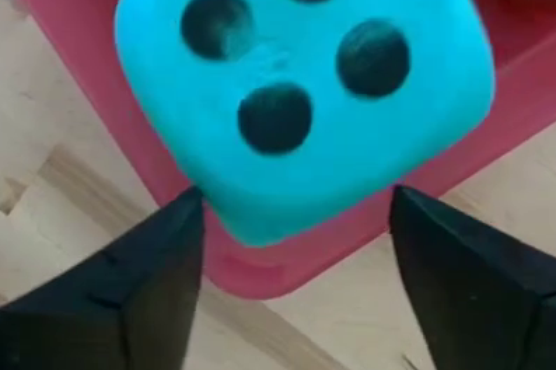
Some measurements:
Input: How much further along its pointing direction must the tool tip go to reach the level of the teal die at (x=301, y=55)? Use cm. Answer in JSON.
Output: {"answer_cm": 0.7}
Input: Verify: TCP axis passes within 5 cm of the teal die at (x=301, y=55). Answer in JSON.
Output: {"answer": true}
